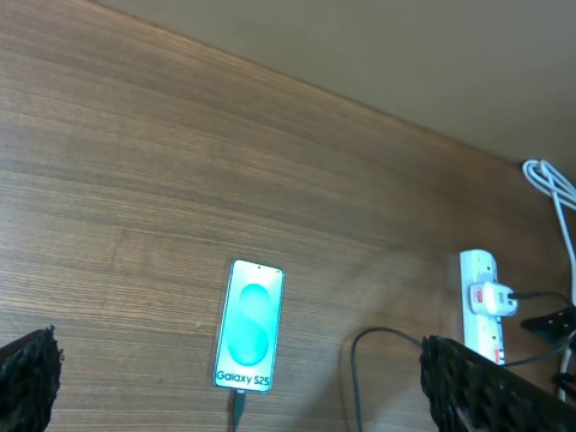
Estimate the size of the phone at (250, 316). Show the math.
Real size ≈ 14.5 cm
Endpoints: (241, 389), (257, 263)
Apparent size = √((257 - 241)² + (389 - 263)²) = 127 px
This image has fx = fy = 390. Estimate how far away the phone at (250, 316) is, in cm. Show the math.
Distance from the camera = focal length × real size / apparent size = 390 × 14.5 / 127 = 44.5 cm
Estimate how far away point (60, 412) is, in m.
0.368
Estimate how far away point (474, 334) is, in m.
0.589
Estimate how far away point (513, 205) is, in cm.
74.0
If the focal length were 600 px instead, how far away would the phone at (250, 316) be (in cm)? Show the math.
Distance from the camera = focal length × real size / apparent size = 600 × 14.5 / 127 = 68.5 cm
